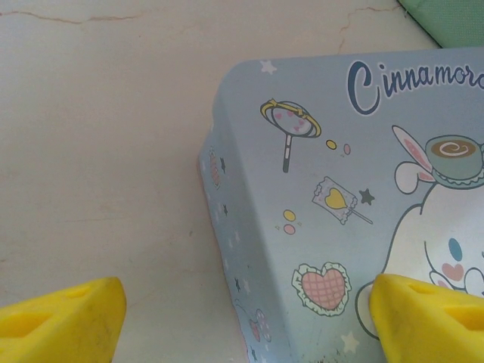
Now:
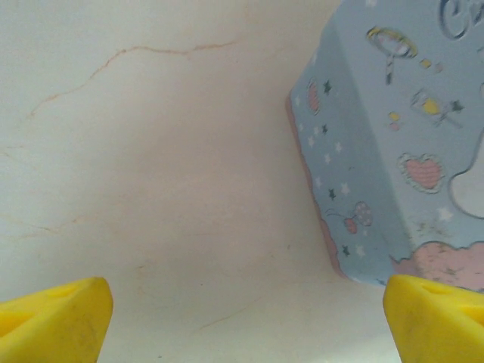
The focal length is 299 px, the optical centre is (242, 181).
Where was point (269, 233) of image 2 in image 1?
[168, 218]
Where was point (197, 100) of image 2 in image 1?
[89, 73]
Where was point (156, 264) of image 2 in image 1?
[25, 256]
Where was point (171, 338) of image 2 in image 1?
hidden
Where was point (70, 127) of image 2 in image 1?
out of view
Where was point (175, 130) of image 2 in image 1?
[60, 105]
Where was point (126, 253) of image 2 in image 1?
out of view
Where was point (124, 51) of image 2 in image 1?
[0, 14]
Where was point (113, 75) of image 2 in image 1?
out of view
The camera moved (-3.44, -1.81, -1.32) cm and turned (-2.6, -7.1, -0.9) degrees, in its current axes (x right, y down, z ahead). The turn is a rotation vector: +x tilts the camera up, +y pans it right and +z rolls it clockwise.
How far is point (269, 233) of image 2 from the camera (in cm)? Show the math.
Match in image 1: (168, 218)
Lens distortion: small
Corrected for the turn = (168, 218) rotated by (2.6, 7.1, 0.9) degrees = (206, 203)
Parallax in x = 206 - 269 = -63 px
Pixels from centre = 206 - 242 = -36 px
Depth = (focal length * move right - pixels from centre * move ahead) / parallax = (299 * (-3.44) - (-36) * (-1.32)) / (-63) = (-1028.56 - 47.52) / (-63) = -1076.08 / (-63) = 17.1 cm
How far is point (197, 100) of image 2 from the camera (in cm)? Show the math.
Match in image 1: (89, 73)
Lens distortion: small
Corrected for the turn = (89, 73) rotated by (2.6, 7.1, 0.9) degrees = (133, 62)
Parallax in x = 133 - 197 = -64 px
Pixels from centre = 133 - 242 = -109 px
Depth = (focal length * move right - pixels from centre * move ahead) / parallax = (299 * (-3.44) - (-109) * (-1.32)) / (-64) = (-1028.56 - 143.88) / (-64) = -1172.44 / (-64) = 18.3 cm
